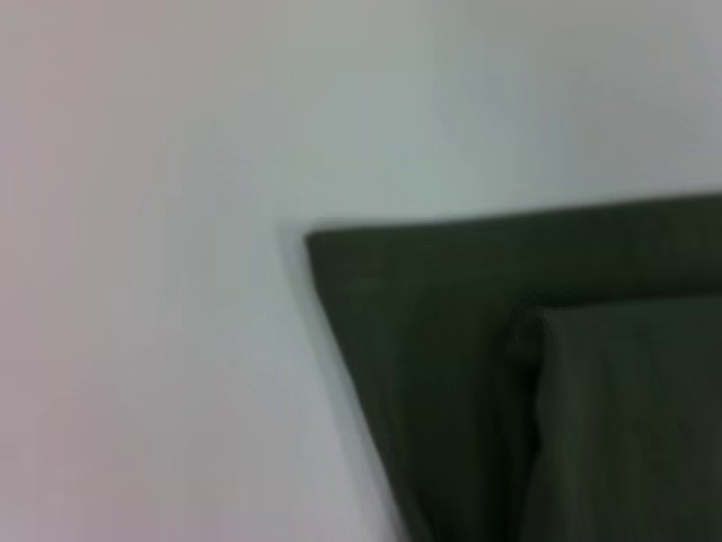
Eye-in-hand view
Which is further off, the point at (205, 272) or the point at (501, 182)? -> The point at (501, 182), it's more distant.
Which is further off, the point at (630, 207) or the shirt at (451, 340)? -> The point at (630, 207), it's more distant.
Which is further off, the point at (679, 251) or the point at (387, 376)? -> The point at (679, 251), it's more distant.
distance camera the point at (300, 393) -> Roughly 0.192 m from the viewpoint.
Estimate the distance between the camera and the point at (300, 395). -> About 0.192 m.
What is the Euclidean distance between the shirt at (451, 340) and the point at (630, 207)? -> I get 0.084 m.
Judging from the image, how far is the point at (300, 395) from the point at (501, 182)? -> Roughly 0.097 m.
